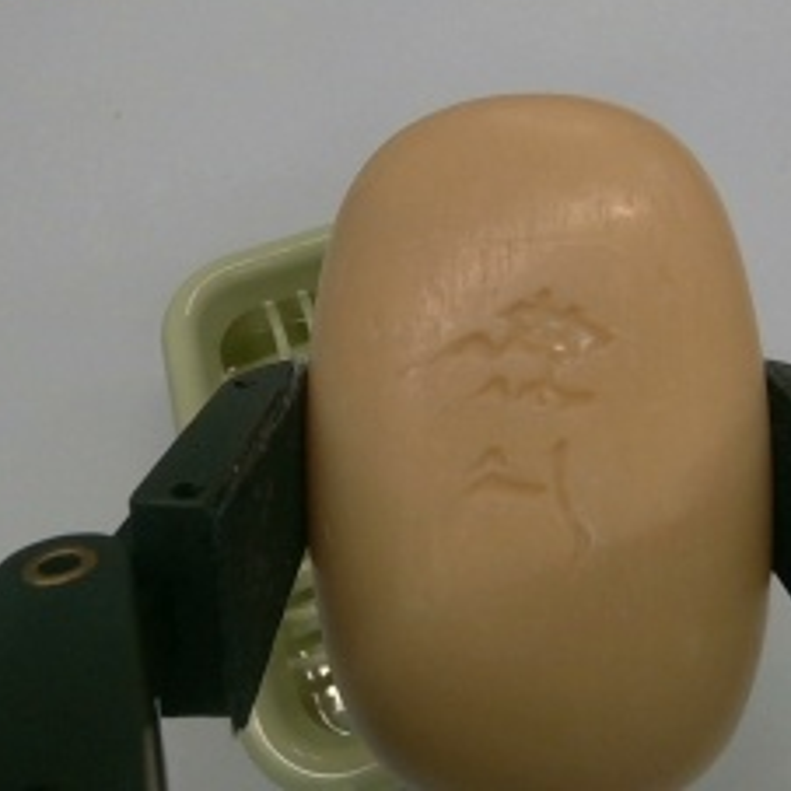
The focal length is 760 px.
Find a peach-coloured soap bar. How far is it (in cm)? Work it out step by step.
Pixel: (537, 404)
Edge pixels: (313, 444), (764, 444)
Size in the image = 764 − 313 = 451 px
Physical size ≈ 5.1 cm
Depth = focal length × physical size ÷ size in the image = 760 × 5.1 ÷ 451 = 8.6 cm
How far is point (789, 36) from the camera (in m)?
0.25
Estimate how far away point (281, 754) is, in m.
0.14
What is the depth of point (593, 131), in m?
0.09
